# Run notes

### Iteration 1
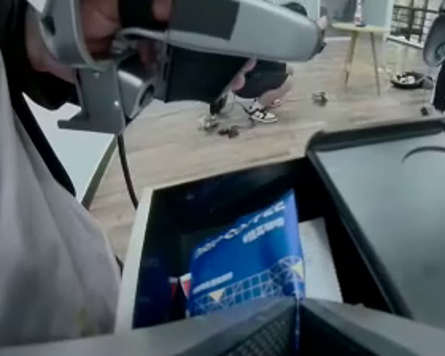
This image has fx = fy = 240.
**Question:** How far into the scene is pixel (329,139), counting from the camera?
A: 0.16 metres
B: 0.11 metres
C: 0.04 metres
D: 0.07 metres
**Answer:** A


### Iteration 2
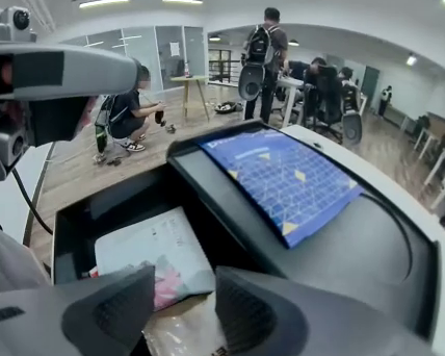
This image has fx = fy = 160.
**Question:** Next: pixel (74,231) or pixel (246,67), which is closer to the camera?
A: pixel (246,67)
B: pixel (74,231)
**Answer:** B

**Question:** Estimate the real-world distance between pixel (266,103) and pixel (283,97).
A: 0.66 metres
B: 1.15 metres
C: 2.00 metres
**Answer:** B

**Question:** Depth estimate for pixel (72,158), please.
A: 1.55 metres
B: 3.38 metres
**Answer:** A

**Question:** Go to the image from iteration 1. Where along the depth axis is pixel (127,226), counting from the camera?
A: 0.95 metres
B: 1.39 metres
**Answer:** B

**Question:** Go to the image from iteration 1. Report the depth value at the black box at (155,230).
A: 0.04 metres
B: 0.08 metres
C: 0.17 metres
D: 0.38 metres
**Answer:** C


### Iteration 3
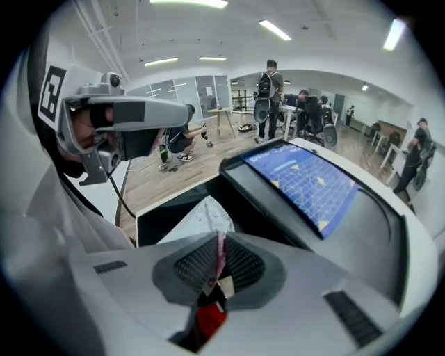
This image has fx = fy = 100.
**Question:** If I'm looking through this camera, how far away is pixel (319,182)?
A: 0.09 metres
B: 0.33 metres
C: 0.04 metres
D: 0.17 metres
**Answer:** A

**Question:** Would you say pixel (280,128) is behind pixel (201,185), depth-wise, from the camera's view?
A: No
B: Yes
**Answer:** B

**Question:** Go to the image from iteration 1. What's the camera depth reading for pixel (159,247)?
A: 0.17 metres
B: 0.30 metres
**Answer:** A

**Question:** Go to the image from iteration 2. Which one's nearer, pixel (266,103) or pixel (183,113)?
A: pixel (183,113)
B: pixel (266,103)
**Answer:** B


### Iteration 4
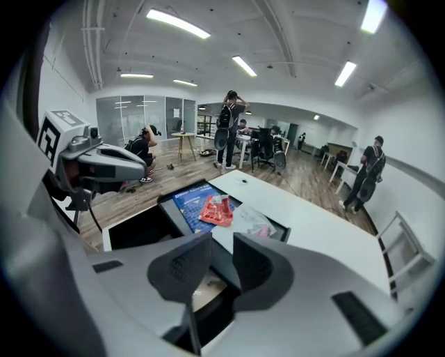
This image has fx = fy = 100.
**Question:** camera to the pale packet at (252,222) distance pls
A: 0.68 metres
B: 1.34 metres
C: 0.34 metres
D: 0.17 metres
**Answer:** D

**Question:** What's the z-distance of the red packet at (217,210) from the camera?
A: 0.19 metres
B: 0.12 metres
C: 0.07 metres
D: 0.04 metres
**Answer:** A

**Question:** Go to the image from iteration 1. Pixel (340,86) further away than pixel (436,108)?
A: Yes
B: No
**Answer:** A

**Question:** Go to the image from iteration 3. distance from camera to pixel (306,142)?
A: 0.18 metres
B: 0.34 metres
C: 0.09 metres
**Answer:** B

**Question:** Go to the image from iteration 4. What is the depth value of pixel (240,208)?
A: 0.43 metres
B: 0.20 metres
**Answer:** B

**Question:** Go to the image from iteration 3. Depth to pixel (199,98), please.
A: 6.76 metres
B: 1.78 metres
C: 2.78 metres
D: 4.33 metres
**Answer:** D

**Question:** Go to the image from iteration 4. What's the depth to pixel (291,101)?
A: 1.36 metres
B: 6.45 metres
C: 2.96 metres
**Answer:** C

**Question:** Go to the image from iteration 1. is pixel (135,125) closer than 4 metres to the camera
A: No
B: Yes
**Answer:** B

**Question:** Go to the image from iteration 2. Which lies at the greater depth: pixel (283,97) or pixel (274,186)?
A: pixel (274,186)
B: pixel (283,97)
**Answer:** B

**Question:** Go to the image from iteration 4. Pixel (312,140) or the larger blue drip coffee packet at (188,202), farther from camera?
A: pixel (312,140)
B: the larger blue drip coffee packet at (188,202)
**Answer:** A

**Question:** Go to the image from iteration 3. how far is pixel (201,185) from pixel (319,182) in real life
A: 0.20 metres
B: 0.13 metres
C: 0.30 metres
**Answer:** B

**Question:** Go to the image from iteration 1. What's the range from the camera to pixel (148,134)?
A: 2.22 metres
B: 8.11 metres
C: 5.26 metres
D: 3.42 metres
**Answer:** A

